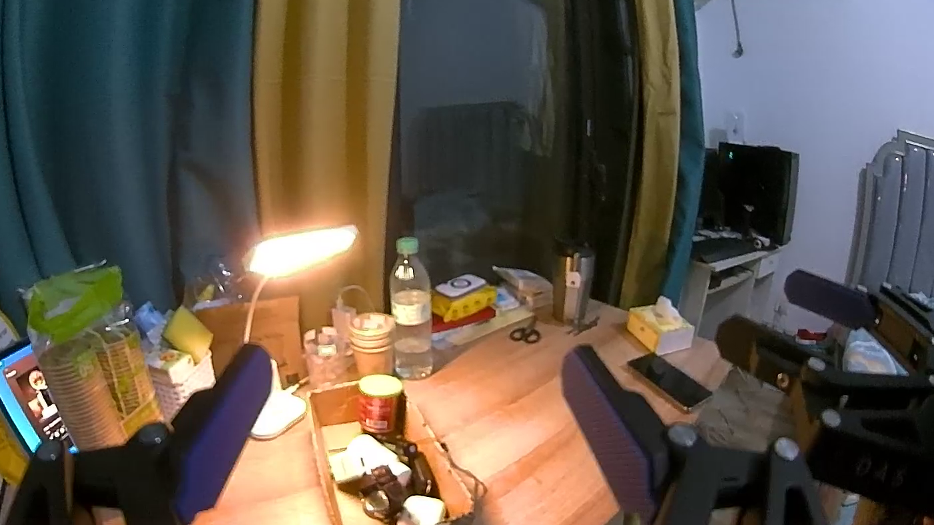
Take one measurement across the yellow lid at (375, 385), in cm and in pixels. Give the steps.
Physical size ≈ 5.6 cm
Endpoints: (359, 385), (402, 385)
Size in the image = 402 - 359 = 43 px
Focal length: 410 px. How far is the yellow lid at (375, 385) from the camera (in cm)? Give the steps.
Depth = focal length * physical size / size in the image = 410 * 5.6 / 43 = 53.4 cm
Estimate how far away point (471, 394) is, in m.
0.608
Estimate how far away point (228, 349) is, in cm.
55.9
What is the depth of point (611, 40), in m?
1.259
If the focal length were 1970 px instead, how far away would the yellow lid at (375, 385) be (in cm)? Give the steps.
Depth = focal length * physical size / size in the image = 1970 * 5.6 / 43 = 256.6 cm
